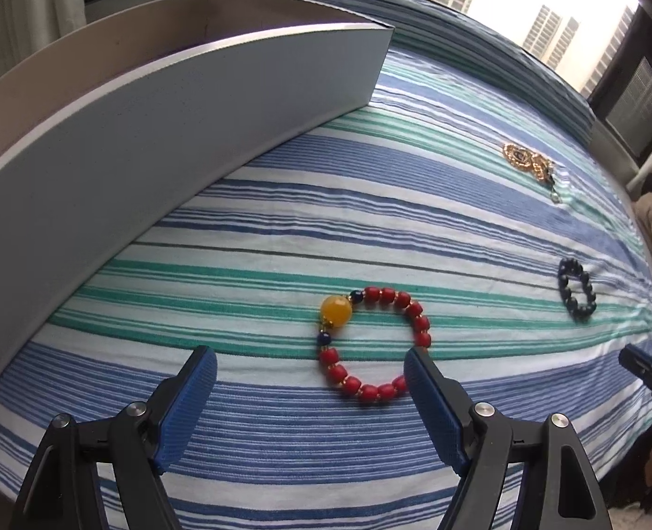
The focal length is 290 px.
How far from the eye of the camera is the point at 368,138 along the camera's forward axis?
244mm

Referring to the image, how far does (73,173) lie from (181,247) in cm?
8.0

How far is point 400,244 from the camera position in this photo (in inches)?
7.43

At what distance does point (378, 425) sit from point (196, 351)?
0.10 m

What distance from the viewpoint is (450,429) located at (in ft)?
0.23

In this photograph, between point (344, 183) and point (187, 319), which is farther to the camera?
point (344, 183)

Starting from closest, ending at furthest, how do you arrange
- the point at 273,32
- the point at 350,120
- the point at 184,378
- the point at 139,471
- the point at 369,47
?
the point at 139,471, the point at 184,378, the point at 273,32, the point at 369,47, the point at 350,120

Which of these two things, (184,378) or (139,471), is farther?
(184,378)

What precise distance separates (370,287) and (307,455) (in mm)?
96

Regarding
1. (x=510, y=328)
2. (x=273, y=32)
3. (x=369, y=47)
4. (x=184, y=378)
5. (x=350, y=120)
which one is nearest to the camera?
(x=184, y=378)

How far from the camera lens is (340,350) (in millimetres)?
146

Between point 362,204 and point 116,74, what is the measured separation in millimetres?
377

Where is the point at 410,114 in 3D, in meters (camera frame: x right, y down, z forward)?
(0.099, -0.171, 0.289)

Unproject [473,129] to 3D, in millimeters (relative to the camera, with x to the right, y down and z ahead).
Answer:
(197, -180, 317)

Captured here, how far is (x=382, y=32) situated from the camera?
0.19 m

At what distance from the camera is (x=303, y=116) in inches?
8.30

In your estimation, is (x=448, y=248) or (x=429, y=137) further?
(x=429, y=137)

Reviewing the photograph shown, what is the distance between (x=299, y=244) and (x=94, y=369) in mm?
140

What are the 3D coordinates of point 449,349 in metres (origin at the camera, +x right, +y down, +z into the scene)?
(0.075, 0.050, 0.159)

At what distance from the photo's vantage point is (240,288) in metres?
0.15

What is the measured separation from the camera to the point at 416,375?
0.10 meters

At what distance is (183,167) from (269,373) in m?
0.13

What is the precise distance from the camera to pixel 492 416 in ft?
0.22
